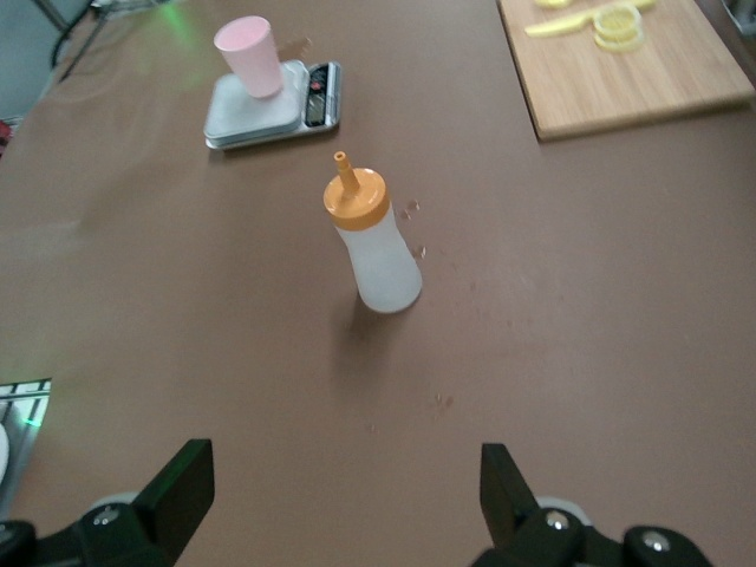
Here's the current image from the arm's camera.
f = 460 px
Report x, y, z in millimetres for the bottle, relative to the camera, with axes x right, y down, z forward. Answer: (-20, -71, 370)
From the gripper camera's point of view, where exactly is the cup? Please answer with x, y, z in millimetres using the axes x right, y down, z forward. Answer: (-181, -325, 605)
